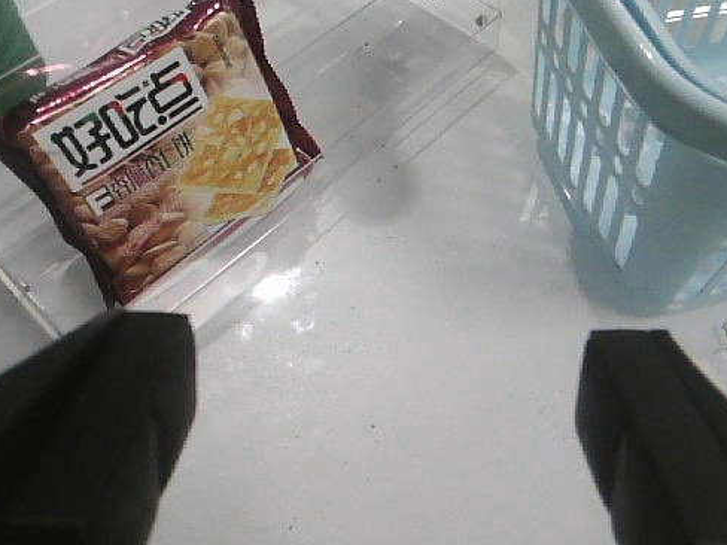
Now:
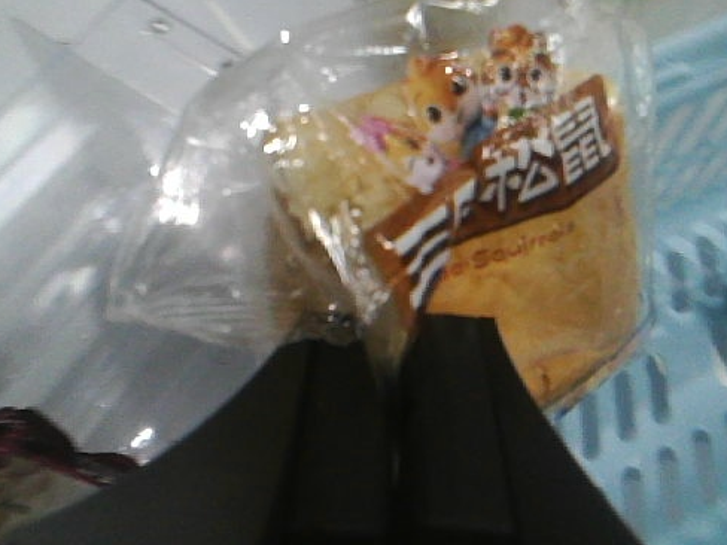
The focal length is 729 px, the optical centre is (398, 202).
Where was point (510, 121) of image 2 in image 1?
out of view
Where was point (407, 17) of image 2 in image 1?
out of view
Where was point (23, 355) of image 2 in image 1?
hidden
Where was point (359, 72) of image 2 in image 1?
out of view
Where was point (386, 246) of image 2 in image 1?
out of view
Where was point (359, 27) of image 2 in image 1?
out of view
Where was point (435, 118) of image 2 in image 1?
out of view
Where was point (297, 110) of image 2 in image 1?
out of view
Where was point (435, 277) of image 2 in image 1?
out of view
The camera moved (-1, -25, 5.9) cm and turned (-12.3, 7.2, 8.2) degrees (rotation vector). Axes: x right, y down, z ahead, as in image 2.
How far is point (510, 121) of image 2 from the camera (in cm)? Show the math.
Match in image 1: out of view, so can't triangulate
Depth by eye ≈ 12.0 cm
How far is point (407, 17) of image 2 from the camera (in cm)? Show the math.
Match in image 1: out of view, so can't triangulate
Depth by eye ≈ 14.8 cm
